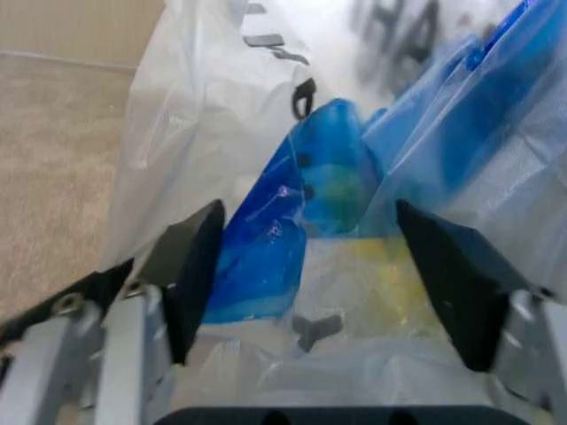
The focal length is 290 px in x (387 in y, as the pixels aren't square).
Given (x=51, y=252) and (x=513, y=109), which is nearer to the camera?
(x=513, y=109)

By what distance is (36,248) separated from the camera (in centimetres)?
64.2

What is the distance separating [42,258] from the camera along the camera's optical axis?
0.627 m

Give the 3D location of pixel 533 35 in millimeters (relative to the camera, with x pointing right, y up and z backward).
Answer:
(101, 54, -113)

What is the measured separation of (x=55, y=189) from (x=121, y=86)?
2.744ft

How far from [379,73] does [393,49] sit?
14mm

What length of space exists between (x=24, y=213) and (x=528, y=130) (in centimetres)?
94.8

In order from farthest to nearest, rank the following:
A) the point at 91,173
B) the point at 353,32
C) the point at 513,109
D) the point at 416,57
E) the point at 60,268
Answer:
1. the point at 91,173
2. the point at 60,268
3. the point at 353,32
4. the point at 416,57
5. the point at 513,109

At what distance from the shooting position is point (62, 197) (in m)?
0.780

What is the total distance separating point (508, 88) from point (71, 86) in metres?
1.696

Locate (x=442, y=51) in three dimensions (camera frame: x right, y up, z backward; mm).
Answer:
(85, 65, -150)

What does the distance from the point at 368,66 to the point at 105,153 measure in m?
1.036

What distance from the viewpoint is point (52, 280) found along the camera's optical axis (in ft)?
1.939

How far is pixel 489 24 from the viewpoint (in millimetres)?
132

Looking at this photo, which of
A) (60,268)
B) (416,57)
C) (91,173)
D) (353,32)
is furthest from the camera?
(91,173)

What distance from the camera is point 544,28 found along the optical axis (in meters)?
0.111

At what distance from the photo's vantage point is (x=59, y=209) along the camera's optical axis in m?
0.744

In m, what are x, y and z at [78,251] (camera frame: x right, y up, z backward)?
(-0.468, -0.061, -0.660)

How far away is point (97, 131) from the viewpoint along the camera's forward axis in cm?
108.6

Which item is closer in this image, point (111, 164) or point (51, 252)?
point (51, 252)

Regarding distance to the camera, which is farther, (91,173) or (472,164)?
(91,173)

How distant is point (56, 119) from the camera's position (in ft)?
3.566
